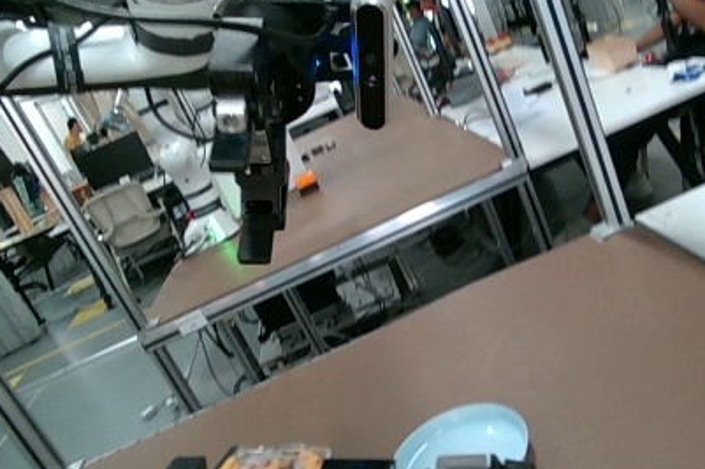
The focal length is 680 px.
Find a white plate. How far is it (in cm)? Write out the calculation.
Pixel: (479, 427)
Endpoints: (399, 448), (527, 426)
Apparent size = sqrt((527 - 399)^2 + (448 - 426)^2) = 130 px
Actual size ≈ 16.8 cm
Distance from the camera = focal length * actual size / apparent size = 680 * 16.8 / 130 = 87.9 cm
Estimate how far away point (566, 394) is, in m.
0.895
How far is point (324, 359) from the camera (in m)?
1.285
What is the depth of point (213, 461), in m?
1.102
